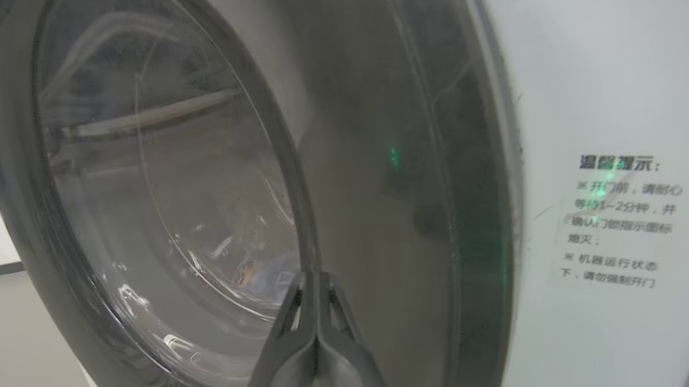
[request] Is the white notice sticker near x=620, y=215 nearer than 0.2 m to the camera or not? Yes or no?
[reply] yes
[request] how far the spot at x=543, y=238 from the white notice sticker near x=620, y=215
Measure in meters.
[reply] 0.021 m
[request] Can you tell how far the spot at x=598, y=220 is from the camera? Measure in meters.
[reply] 0.119 m
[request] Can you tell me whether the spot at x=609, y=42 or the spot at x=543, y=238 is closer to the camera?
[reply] the spot at x=609, y=42
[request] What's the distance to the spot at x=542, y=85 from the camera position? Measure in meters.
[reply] 0.116 m
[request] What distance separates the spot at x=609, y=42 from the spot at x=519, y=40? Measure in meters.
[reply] 0.022 m
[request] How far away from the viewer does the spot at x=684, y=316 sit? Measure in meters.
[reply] 0.115 m
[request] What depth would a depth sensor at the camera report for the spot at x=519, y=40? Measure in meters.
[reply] 0.115 m
